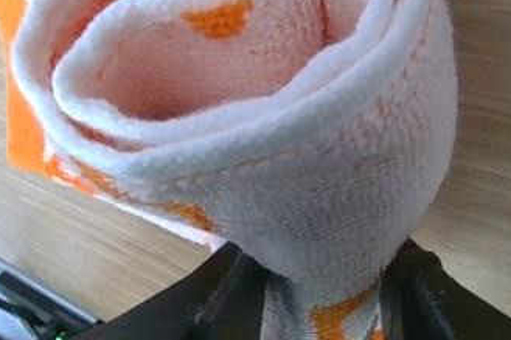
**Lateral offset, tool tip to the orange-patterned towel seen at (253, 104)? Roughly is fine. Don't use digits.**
Eight millimetres left

